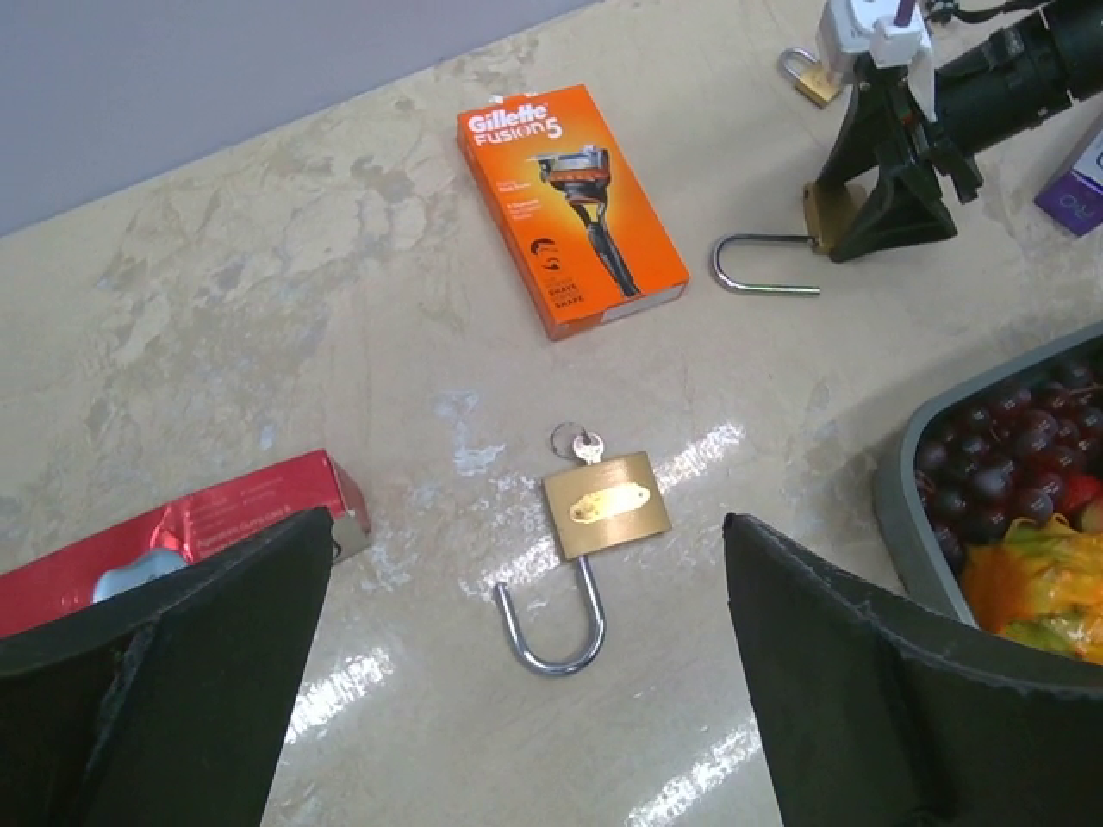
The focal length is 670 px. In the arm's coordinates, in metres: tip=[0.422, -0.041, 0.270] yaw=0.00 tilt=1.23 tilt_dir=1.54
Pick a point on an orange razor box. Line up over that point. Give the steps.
Orange razor box: at (588, 242)
Spot straight below the gripper: (505, 626)
Offset right in the picture ≈ 0.046 m
Offset up in the picture ≈ 0.243 m
Picture right, in the arm's axes = (cos(yaw), sin(yaw)) = (cos(0.00), sin(0.00)) = (1.000, 0.000)
Picture up, in the arm's axes = (-sin(yaw), cos(yaw)) = (0.000, 1.000)
Move = offset right · picture right + offset up · picture up = 0.046 · (1.000, 0.000) + 0.243 · (0.000, 1.000) = (0.046, 0.243) m
Target = tip + move = (0.422, -0.041) + (0.046, 0.243) = (0.468, 0.202) m
Length of the move = √(0.046² + 0.243²) = 0.247 m
Lined up already (within 0.02 m)? 0.247 ≥ 0.02, so no
